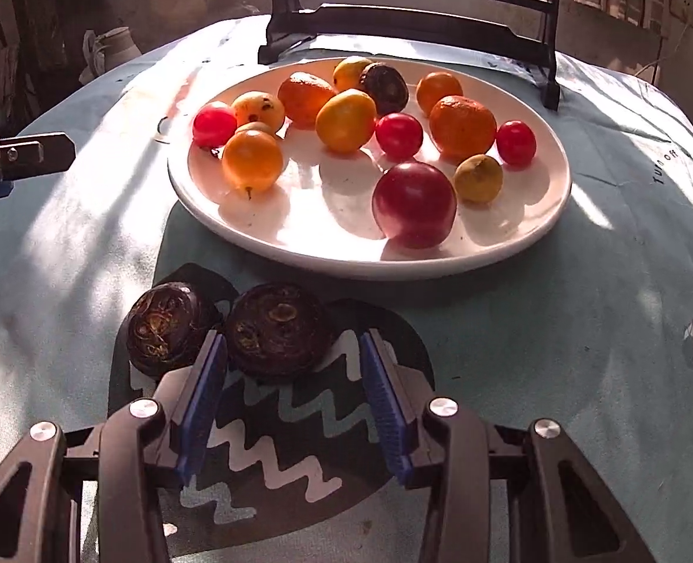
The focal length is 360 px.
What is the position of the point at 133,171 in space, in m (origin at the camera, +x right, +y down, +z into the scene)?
(-0.158, -0.081, 0.228)

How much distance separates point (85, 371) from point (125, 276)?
59 mm

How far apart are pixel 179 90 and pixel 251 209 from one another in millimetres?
232

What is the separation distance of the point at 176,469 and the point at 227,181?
0.591 feet

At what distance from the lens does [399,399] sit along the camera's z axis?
87mm

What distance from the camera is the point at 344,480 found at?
0.384 ft

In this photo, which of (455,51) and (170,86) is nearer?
(170,86)

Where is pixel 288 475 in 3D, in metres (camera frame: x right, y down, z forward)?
(-0.019, 0.072, 0.118)

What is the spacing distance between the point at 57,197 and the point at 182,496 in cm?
24.4

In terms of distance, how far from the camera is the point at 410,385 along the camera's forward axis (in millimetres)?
96

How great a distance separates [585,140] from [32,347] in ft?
1.435

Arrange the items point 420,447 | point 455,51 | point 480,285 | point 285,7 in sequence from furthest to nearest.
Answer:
1. point 455,51
2. point 285,7
3. point 480,285
4. point 420,447

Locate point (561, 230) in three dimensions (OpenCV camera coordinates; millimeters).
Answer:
(133, -27, 192)

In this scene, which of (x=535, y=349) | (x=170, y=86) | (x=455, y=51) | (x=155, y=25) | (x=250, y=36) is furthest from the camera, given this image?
(x=155, y=25)

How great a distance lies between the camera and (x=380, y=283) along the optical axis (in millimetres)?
169

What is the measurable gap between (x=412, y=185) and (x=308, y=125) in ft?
0.431

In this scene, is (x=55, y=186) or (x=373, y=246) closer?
(x=373, y=246)

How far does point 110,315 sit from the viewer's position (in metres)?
0.156

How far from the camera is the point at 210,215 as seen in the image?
0.493 ft

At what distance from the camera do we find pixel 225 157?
0.600 ft

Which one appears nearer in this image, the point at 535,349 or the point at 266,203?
the point at 535,349

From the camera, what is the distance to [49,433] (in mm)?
57

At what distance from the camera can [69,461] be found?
57 mm
